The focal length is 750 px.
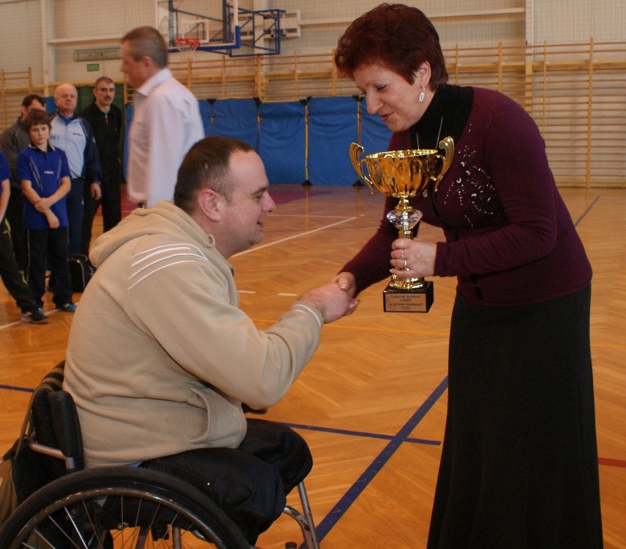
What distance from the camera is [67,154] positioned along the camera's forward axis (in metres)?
5.98

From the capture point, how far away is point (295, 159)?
15.6 metres

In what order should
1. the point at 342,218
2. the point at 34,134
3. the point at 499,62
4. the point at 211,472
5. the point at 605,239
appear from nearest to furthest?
the point at 211,472
the point at 34,134
the point at 605,239
the point at 342,218
the point at 499,62

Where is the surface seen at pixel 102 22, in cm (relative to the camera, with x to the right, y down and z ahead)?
(-481, -576, 1714)

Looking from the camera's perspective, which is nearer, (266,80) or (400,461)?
(400,461)

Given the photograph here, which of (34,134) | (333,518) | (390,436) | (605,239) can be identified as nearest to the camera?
(333,518)

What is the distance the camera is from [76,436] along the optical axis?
150cm

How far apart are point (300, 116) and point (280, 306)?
10636mm

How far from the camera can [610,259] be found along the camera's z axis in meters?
6.71

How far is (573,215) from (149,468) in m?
9.11

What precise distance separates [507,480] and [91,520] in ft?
3.15

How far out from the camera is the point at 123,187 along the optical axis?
53.4 ft

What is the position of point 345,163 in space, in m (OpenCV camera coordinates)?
(0.67, -2.27, 15.32)

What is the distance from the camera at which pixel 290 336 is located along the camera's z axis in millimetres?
1560

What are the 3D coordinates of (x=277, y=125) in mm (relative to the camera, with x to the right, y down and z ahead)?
(-741, -3101, 15602)

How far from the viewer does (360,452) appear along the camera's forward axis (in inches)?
115

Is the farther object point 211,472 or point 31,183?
point 31,183

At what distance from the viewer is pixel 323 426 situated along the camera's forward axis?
320 centimetres

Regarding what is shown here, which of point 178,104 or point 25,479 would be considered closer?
point 25,479

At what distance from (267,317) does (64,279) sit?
1566 millimetres

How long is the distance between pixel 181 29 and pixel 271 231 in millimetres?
7692

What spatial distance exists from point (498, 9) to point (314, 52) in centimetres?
381

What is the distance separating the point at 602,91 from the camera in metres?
14.0
